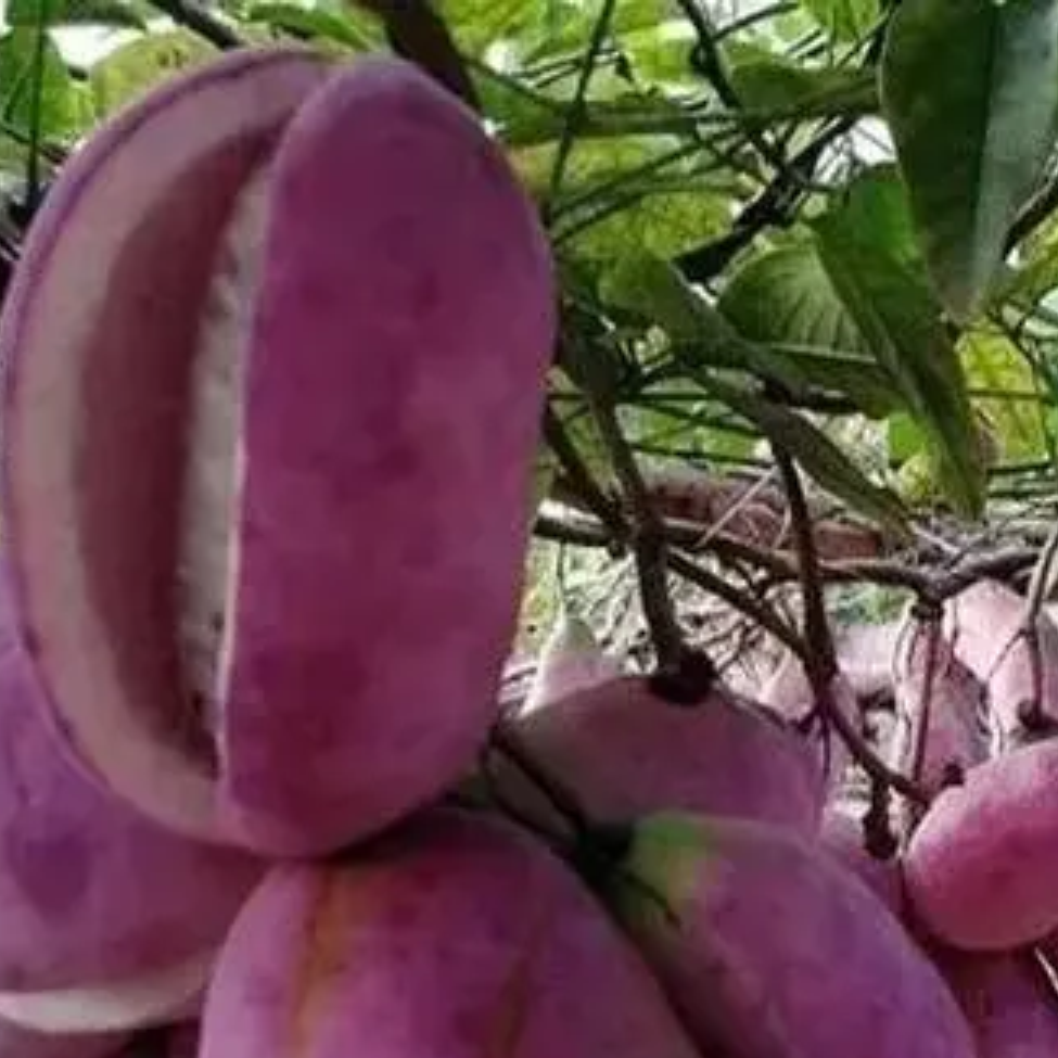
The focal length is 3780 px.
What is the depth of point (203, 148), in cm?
49.6
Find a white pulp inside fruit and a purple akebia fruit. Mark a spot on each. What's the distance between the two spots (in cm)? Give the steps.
White pulp inside fruit: at (219, 457), depth: about 51.3 cm
Purple akebia fruit: at (291, 463), depth: about 47.7 cm
Gap in the image plane: about 1.4 cm
Depth gap = 51.3 - 47.7 = 3.6 cm
Total distance = sqrt(gap in the image plane^2 + depth gap^2) = sqrt(1.4^2 + 3.6^2) = 3.9 cm
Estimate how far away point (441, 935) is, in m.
0.487
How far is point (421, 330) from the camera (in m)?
0.475
